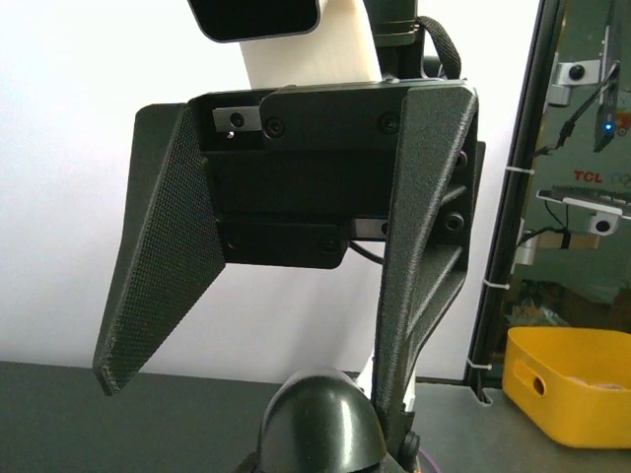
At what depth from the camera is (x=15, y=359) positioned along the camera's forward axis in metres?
0.77

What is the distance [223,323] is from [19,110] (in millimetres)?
477

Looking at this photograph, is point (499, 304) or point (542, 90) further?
point (499, 304)

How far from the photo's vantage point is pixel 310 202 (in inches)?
6.28

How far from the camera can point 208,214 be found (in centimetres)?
16.2

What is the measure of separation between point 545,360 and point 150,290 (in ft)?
2.88

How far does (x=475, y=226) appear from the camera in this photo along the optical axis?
2.485 ft

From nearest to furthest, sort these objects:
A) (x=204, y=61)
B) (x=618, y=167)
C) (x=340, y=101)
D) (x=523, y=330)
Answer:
(x=340, y=101) < (x=204, y=61) < (x=523, y=330) < (x=618, y=167)

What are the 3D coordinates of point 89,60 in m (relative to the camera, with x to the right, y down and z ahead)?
(-0.353, -0.274, 0.668)

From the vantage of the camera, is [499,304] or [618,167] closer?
[499,304]

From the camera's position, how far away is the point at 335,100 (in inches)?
5.37

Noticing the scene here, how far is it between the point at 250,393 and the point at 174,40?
580mm

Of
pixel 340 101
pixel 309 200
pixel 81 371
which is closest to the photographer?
pixel 340 101

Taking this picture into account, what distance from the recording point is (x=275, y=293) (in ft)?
2.51

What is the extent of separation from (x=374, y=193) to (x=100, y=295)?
0.72m

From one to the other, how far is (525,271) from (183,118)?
299.3 cm

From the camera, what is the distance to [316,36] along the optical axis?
0.473 ft

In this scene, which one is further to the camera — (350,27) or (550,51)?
(550,51)

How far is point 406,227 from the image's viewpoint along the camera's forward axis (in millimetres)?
108

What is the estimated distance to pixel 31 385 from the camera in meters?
0.67

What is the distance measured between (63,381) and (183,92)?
1.656 feet

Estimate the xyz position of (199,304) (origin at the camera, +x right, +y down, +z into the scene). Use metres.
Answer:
(-0.205, 0.120, 0.761)

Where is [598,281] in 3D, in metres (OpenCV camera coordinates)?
(1.817, 0.288, 2.711)
